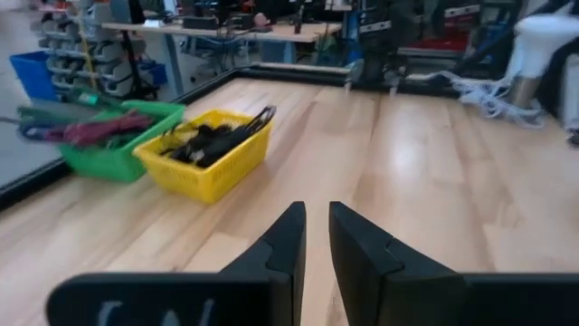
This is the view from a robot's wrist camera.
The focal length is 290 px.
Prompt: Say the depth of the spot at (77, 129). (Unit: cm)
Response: About 31.8 centimeters from the camera.

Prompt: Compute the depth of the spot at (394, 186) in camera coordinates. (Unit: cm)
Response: The depth is 38.5 centimeters.

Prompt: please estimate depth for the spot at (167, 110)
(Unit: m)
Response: Its depth is about 0.470 meters.

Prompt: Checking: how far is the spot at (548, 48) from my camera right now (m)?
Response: I'd say 0.500 meters.

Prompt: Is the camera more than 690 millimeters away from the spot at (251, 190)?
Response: no

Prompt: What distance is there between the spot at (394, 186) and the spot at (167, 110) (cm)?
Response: Best guess: 36.5 centimeters.

